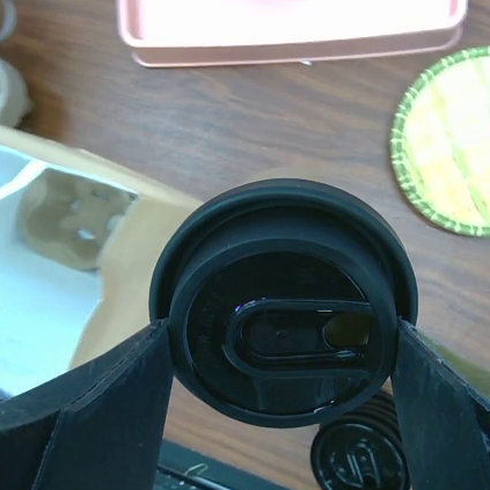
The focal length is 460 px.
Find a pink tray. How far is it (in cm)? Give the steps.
Location: (177, 22)
Edge pixels: (118, 23), (461, 23)
Apparent span = 461 − 118 = 343 px
True span ≈ 33.1 cm
Distance = focal length × true span / apparent span = 460 × 33.1 / 343 = 44.4 cm
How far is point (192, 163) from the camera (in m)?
0.488
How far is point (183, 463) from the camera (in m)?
0.506
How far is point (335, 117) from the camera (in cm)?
47.0
